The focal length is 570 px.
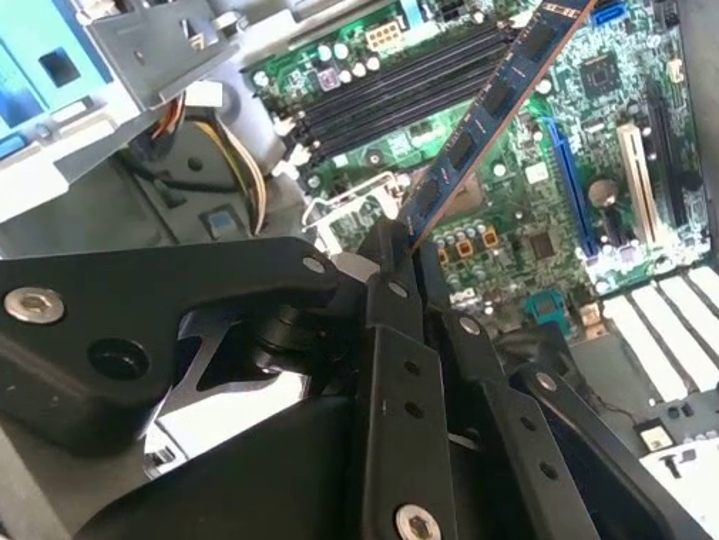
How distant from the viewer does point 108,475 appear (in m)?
0.067

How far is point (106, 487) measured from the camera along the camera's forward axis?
0.215 ft

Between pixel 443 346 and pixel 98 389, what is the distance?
6.6 centimetres

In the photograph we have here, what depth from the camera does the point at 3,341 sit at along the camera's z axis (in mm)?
65

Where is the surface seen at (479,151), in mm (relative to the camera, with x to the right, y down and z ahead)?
(30, -30, 141)

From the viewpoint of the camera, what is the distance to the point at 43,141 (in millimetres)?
217

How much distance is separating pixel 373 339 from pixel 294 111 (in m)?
0.281

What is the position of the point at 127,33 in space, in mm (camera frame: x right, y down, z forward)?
(-91, -93, 222)

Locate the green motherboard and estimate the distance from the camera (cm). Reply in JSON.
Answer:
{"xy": [597, 116], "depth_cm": 34.8}

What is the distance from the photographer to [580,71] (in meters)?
0.335

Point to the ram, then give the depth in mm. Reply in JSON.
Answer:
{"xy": [503, 106], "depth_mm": 138}

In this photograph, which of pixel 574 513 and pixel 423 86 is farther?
pixel 423 86

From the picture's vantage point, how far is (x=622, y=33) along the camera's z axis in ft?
1.061

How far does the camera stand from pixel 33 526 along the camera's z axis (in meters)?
0.063

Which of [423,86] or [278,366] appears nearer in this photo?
[278,366]

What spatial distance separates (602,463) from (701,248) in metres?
0.360

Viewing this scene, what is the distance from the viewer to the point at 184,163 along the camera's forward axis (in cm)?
38.4

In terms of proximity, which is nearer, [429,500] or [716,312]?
[429,500]

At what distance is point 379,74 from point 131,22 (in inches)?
5.89
